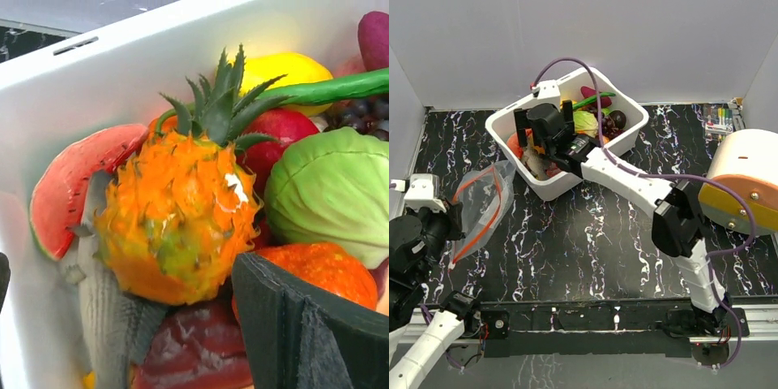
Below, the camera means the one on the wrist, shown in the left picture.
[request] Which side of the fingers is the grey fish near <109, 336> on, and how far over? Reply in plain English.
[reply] I'd say 0.012 meters left.
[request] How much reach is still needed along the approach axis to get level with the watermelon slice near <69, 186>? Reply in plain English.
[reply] 0.158 meters from the fingertips.
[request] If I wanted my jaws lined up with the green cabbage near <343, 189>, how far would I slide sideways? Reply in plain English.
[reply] Approximately 0.131 meters right.
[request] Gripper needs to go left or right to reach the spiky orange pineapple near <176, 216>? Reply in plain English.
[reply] Hmm, right.
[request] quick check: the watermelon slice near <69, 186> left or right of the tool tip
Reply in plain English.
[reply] The answer is left.
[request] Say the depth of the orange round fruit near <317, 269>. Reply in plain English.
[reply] The orange round fruit near <317, 269> sits about 0.211 meters away.
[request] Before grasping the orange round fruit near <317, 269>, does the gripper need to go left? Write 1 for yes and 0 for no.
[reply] 0
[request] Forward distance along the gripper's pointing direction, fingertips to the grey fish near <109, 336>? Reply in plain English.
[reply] About 0.025 meters, forward only.
